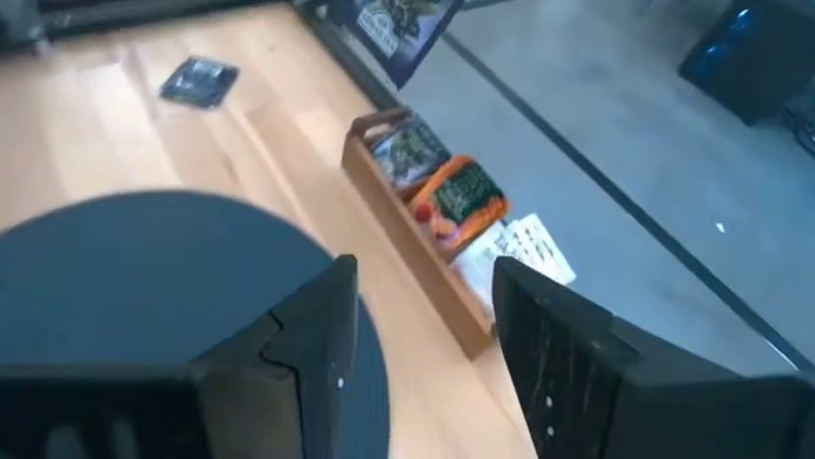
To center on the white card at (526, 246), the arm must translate right.
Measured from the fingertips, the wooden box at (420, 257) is 297 mm away.
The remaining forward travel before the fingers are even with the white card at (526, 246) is 247 mm.
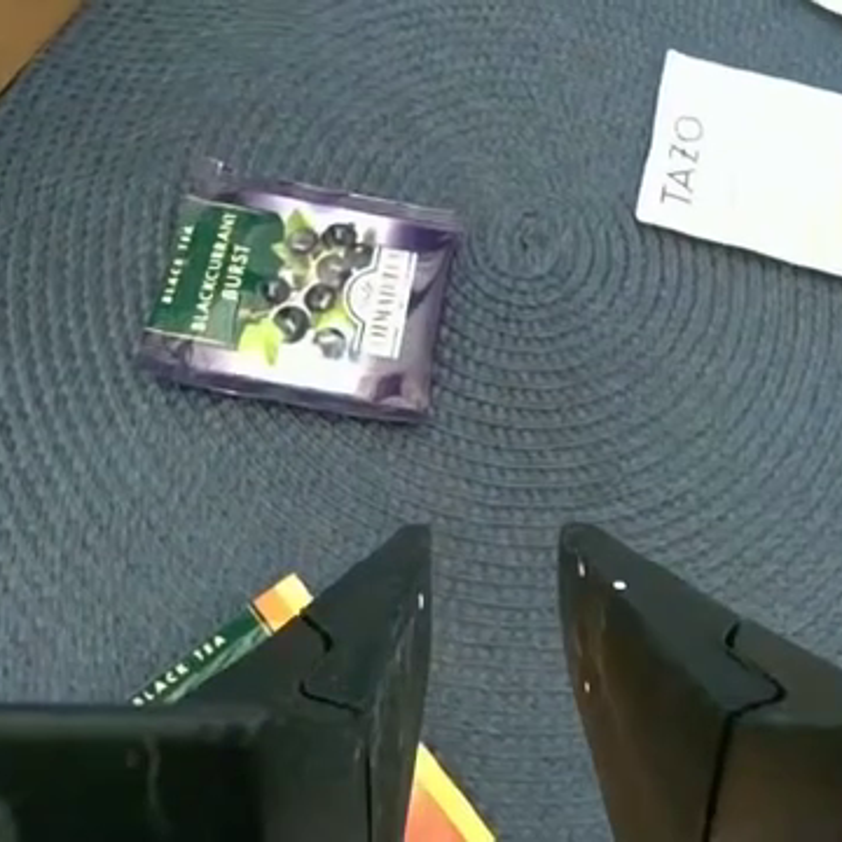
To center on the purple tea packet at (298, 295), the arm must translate left.
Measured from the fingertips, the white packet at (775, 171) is 188 mm away.
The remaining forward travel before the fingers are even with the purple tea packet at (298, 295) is 112 mm.
